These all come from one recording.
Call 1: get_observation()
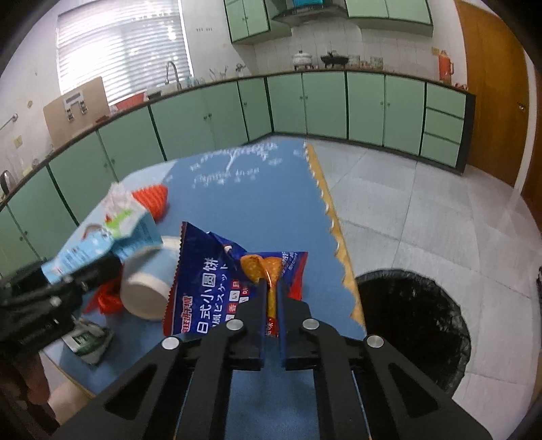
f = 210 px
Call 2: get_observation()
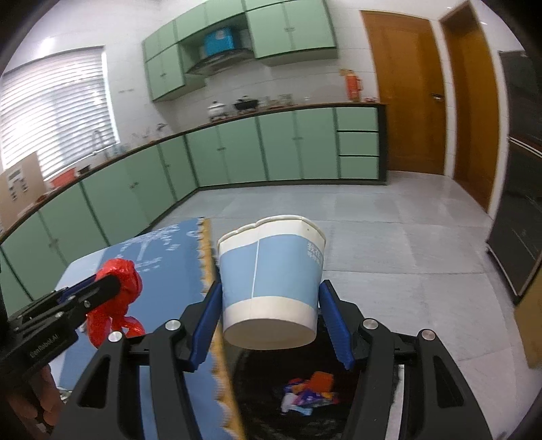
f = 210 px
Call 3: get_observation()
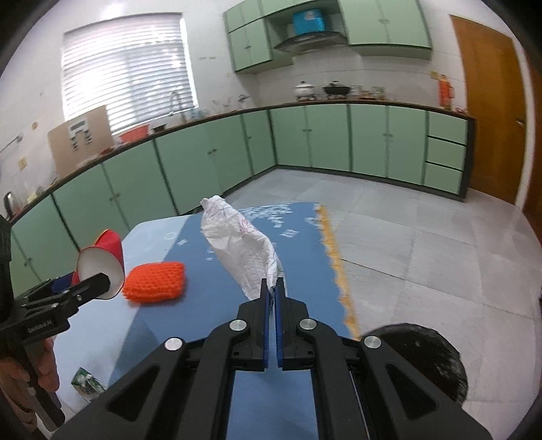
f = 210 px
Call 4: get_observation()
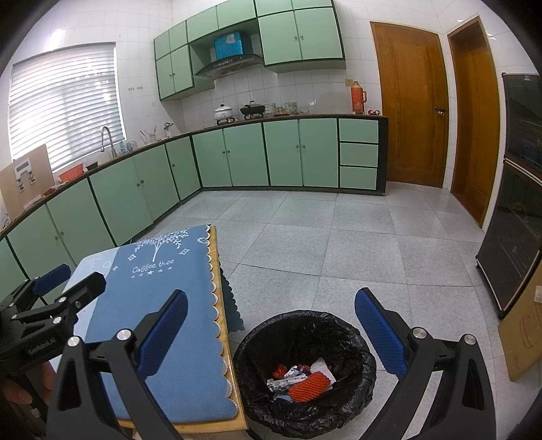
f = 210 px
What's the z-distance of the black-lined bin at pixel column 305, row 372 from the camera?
0.555 m.
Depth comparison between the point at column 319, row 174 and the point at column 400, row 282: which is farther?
The point at column 319, row 174.
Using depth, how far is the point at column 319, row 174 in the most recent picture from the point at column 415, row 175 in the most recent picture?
1.291 m.
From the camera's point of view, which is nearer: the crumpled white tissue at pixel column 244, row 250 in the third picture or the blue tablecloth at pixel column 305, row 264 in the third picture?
The crumpled white tissue.
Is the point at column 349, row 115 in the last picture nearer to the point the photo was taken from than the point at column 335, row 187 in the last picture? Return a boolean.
True
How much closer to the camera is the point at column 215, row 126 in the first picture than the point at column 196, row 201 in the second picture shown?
0.489 m.
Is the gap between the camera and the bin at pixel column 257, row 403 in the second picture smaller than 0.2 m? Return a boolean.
False
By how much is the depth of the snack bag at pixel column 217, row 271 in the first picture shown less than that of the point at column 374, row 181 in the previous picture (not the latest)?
1.632 m.
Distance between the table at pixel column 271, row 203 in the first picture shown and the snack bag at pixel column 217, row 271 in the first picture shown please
0.157 m.
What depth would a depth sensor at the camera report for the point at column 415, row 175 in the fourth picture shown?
2.021 m.
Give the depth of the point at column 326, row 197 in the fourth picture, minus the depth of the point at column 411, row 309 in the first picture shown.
1.553 m.
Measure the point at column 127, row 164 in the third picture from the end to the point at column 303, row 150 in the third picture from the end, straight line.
1.621 m.
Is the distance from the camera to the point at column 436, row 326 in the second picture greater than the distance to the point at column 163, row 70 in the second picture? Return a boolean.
False
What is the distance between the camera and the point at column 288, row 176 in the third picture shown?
2.199 m.
